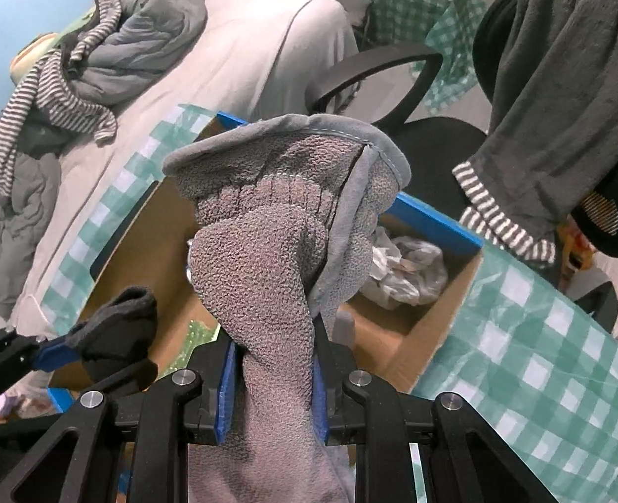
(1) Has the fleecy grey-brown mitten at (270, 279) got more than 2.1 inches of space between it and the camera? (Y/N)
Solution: Y
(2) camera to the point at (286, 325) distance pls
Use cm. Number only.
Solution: 9
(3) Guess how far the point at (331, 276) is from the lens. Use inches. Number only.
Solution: 4
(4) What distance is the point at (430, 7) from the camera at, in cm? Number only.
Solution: 89
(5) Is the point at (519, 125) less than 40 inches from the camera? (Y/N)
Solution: Y
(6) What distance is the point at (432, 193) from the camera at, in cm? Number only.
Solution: 52
